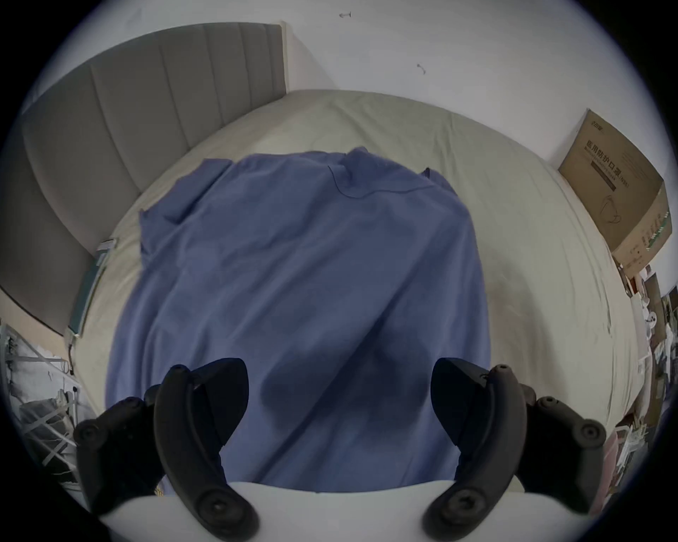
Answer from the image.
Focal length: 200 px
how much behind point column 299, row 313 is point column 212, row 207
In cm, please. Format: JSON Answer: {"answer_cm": 6.4}
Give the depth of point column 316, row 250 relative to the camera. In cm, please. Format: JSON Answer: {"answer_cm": 16.9}
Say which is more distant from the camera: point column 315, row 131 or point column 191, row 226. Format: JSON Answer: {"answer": "point column 315, row 131"}
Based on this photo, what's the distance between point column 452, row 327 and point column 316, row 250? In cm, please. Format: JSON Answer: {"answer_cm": 12.7}
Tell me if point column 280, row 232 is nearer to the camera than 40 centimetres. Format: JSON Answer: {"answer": true}
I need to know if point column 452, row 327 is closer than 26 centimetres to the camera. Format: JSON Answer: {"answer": true}
